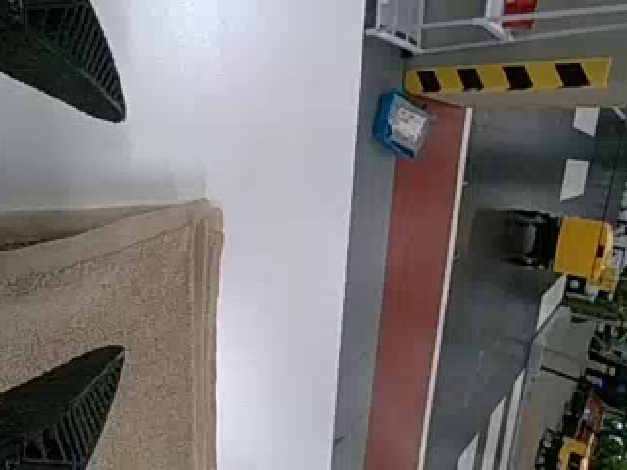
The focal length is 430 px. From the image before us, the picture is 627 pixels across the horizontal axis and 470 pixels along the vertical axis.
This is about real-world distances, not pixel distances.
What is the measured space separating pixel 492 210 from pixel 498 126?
26.93 inches

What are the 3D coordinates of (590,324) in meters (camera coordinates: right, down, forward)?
(5.656, 1.823, 8.844)

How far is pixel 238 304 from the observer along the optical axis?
1.089 ft

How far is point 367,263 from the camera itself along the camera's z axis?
205.7 centimetres

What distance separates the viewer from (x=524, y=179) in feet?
13.479

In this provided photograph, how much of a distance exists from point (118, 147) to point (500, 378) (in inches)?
209.62

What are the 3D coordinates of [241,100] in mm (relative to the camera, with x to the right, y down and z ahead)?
(-52, -96, 302)

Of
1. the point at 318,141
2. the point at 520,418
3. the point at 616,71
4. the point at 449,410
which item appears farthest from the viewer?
the point at 520,418

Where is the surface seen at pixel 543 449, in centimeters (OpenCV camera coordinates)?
(415.0, 387.9, 778.4)

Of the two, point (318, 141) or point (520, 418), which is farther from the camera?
point (520, 418)

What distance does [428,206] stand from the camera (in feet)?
8.239

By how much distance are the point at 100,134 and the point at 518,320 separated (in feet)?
17.978

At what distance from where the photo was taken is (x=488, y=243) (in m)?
3.605

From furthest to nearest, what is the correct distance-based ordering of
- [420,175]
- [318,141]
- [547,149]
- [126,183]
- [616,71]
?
[547,149] > [420,175] > [616,71] > [318,141] > [126,183]

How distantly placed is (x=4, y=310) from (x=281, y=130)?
0.217 meters

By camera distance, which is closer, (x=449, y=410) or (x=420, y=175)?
(x=420, y=175)

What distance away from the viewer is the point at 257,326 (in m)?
0.350

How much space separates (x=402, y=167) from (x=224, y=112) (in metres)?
1.970

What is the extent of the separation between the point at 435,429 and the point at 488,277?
136.1cm

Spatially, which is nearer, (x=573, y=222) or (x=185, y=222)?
(x=185, y=222)

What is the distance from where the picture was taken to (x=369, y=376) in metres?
2.273

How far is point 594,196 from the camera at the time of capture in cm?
807.6

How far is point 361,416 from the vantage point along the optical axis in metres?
2.267
